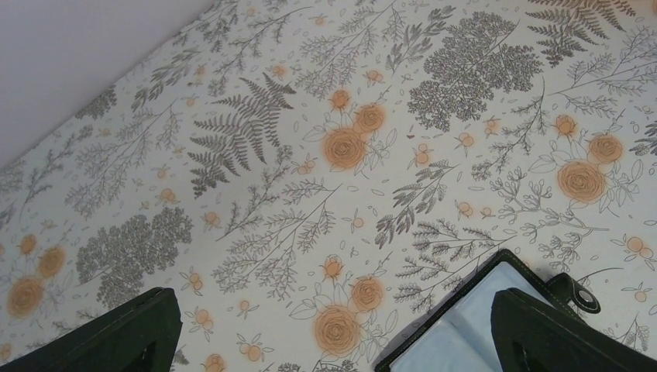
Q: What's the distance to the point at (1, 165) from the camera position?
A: 0.391 metres.
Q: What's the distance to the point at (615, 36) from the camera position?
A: 0.336 metres.
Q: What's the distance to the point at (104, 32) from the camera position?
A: 0.361 metres.
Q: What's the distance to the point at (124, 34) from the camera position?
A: 0.379 metres.
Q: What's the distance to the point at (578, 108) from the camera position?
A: 0.321 metres.
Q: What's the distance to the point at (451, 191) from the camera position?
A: 0.316 metres.
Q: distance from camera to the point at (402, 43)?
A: 0.367 metres.
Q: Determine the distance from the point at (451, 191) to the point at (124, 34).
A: 0.397 metres.
